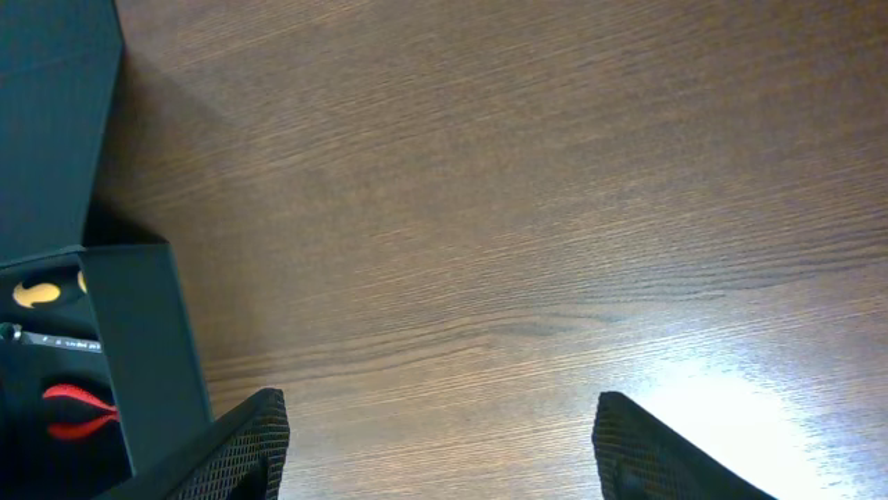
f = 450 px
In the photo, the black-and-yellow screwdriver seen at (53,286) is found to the left of the gripper.
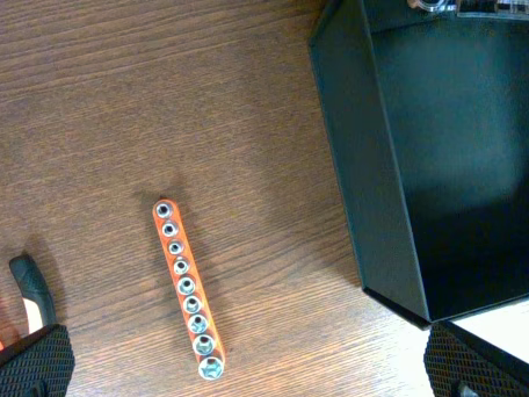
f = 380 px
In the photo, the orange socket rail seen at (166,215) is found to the left of the gripper.
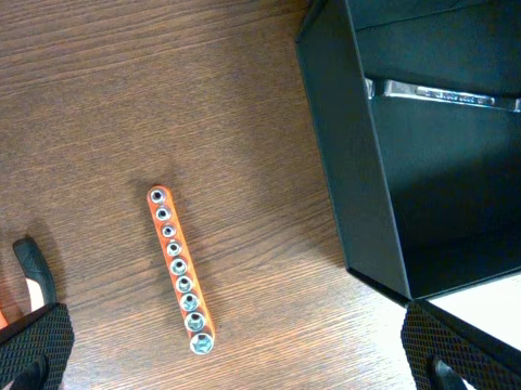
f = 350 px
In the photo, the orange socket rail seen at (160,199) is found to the left of the gripper.
